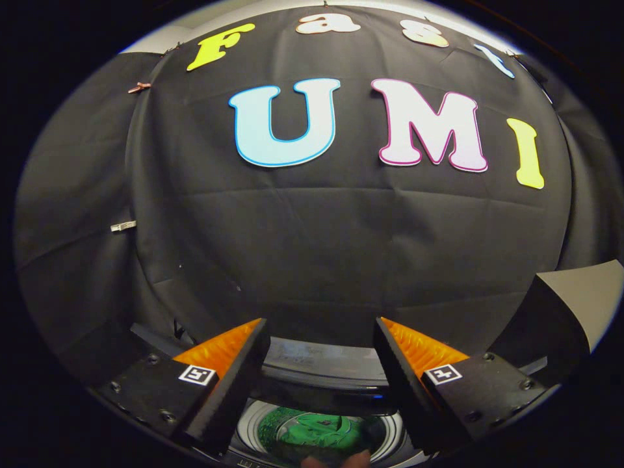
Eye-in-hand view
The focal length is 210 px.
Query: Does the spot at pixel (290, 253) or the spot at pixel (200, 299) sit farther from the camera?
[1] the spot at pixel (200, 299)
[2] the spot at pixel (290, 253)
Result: 1
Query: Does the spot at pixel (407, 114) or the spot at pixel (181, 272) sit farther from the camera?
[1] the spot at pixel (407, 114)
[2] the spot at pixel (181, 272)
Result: 2
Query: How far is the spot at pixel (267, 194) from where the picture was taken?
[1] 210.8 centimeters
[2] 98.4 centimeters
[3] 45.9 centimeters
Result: 3
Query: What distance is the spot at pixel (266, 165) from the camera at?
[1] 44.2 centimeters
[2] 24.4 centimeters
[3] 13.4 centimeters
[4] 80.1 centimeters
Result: 1
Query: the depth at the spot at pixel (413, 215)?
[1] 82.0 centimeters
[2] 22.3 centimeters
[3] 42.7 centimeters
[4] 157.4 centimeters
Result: 3
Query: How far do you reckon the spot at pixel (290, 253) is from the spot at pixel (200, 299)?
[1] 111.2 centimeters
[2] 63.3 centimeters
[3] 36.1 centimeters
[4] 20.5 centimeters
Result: 3
